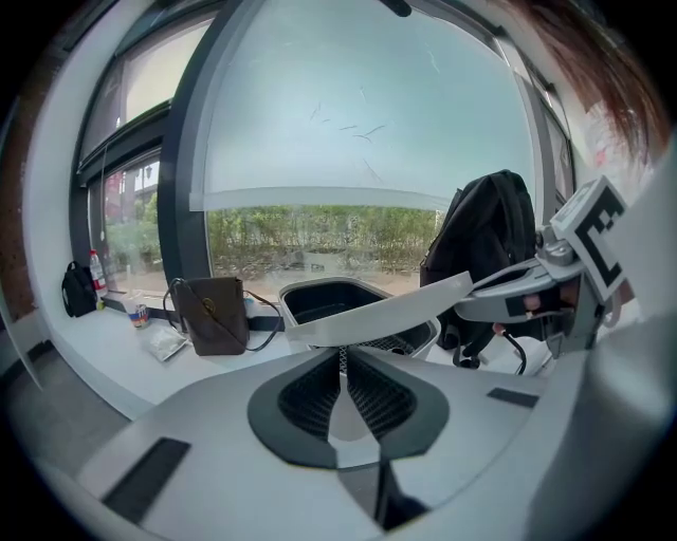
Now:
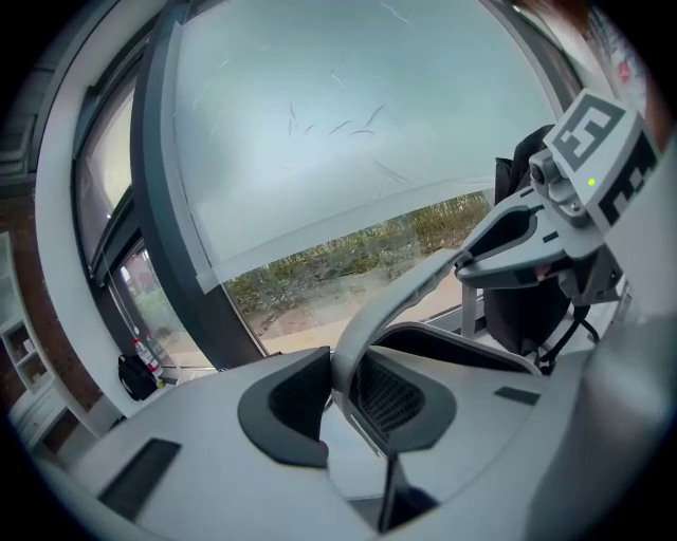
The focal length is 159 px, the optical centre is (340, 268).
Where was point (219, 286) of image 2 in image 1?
[202, 212]
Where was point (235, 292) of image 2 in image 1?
[212, 224]
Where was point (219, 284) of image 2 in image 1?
[203, 211]
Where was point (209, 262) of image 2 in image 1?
[203, 188]
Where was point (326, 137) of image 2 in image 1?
[335, 131]
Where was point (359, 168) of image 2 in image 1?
[349, 161]
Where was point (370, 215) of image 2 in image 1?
[346, 196]
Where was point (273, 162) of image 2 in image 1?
[290, 132]
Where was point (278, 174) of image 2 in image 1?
[289, 143]
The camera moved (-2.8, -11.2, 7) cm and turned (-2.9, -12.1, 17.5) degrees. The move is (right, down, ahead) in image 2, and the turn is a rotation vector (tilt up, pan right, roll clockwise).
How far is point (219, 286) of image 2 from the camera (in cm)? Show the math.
Match in image 1: (202, 212)
Lens distortion: too large to triangulate
Depth ≈ 37.1 cm
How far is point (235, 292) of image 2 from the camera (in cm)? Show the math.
Match in image 1: (212, 224)
Lens distortion: too large to triangulate
Depth ≈ 39.7 cm
